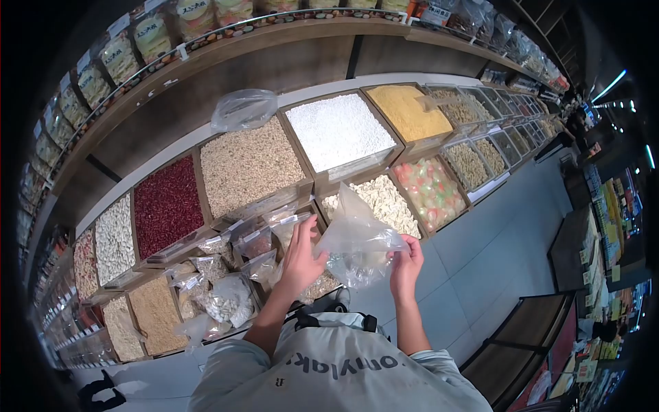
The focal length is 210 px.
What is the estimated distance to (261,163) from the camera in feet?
2.05

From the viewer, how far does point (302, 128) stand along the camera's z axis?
0.67 meters

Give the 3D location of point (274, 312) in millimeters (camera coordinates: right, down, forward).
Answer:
(-131, 187, 380)

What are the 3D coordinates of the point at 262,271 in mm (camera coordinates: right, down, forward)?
(-260, 172, 658)

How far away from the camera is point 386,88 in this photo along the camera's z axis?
29.31 inches

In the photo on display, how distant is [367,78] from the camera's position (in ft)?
2.77

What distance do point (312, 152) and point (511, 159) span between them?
1.50 metres

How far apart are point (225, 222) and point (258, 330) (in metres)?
0.35

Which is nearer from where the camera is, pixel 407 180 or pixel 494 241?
pixel 407 180

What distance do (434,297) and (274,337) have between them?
5.048ft

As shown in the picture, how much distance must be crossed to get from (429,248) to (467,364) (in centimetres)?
131.7

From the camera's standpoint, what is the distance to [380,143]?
0.70 meters

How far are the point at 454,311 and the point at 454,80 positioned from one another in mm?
1912

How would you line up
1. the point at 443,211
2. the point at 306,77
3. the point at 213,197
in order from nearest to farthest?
the point at 213,197
the point at 306,77
the point at 443,211

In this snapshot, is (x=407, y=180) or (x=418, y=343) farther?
(x=407, y=180)

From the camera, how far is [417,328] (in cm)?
40.8

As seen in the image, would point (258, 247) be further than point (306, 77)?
No

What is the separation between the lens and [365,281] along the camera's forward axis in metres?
0.49

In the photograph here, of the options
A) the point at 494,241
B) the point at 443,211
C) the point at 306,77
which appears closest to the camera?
the point at 306,77

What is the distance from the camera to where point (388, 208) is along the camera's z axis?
754mm

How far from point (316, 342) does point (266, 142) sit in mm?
604

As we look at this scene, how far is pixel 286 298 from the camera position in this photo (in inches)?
15.22

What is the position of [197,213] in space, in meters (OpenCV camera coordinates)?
(-0.448, -0.019, 0.554)
